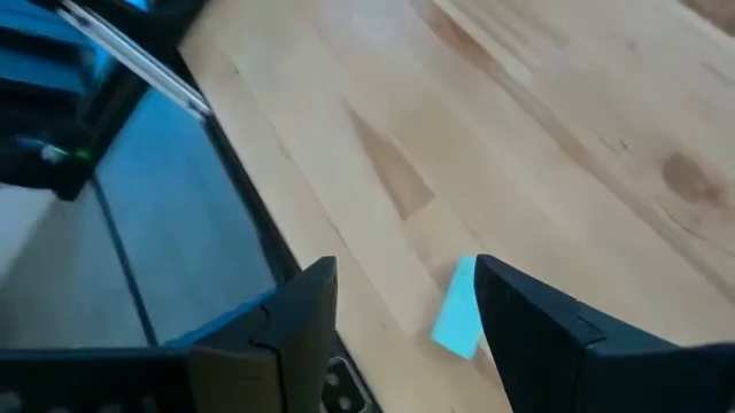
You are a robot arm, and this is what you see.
To slide the block at column 456, row 310 away from the black frame rail at column 263, row 218, which way should I push it, right or left, from the camera's view? right
Imagine looking back at the camera from the far side of the scene. Would the black frame rail at column 263, row 218 be on your right or left compared to the block at column 456, row 310? right
